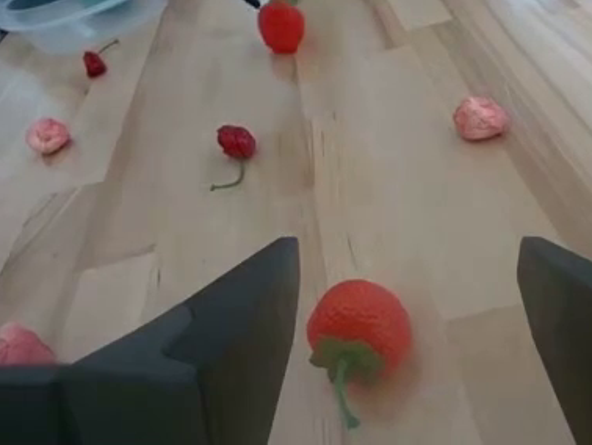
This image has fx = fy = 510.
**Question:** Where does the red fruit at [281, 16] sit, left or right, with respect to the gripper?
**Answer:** left

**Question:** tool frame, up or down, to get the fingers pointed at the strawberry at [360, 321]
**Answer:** down

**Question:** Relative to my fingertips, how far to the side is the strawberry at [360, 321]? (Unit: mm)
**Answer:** left 13 mm

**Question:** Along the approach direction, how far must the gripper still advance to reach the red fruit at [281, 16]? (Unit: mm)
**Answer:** 333 mm

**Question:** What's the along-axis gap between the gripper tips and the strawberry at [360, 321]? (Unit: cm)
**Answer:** 5.9 cm

